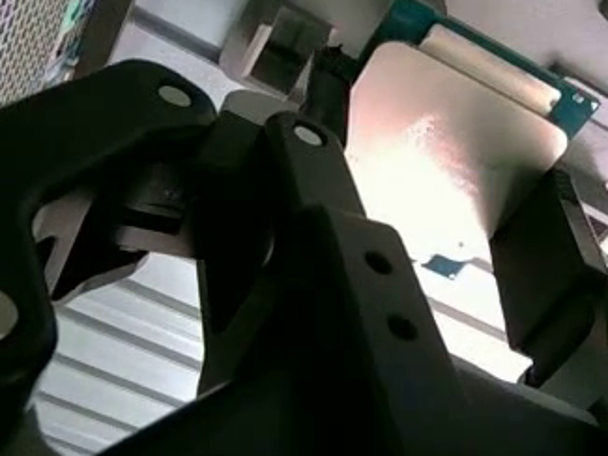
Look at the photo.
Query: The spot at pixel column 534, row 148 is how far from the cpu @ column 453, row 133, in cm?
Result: 1.7
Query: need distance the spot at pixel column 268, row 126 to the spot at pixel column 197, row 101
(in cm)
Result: 1.1
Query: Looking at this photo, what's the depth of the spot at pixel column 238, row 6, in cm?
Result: 34.8
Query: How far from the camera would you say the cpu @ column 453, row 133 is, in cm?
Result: 14.3
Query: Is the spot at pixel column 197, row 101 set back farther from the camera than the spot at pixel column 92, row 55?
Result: no
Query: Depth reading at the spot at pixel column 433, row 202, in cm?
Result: 15.4
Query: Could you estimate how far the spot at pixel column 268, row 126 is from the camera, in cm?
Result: 11.4
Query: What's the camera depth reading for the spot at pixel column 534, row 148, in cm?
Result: 14.5
